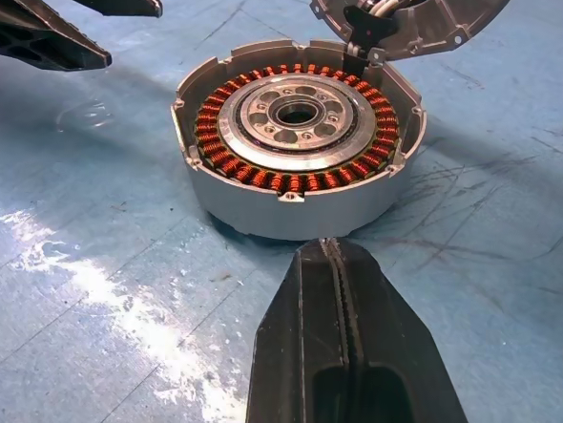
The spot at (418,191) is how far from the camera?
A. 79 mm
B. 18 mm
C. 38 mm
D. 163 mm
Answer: D
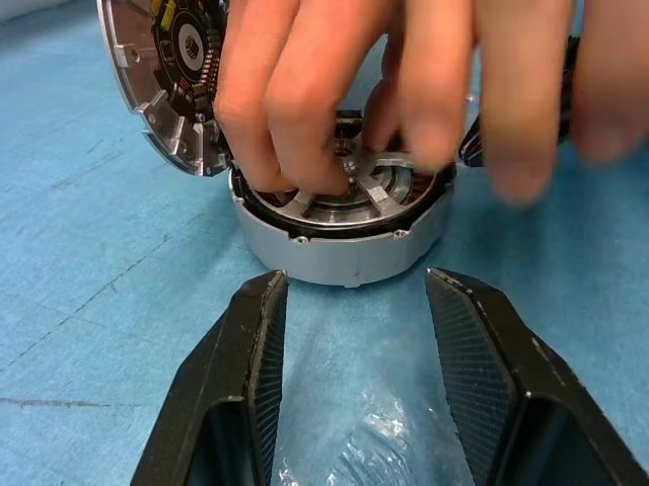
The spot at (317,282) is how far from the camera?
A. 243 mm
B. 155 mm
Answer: B
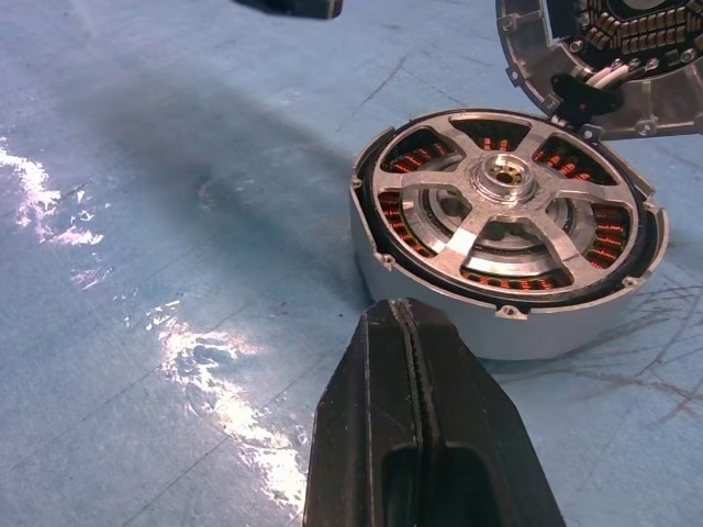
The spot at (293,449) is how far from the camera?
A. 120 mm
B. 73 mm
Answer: A
